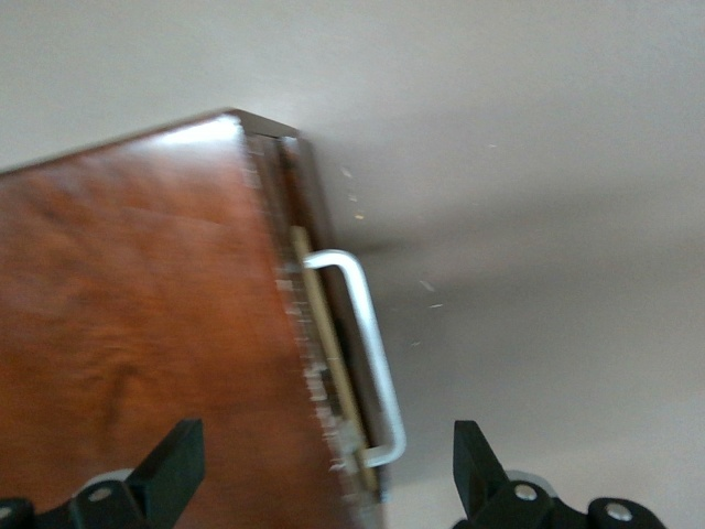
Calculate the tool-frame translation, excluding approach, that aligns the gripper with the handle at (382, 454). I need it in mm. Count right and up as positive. [30, -88]
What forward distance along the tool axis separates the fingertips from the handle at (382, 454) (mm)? 145
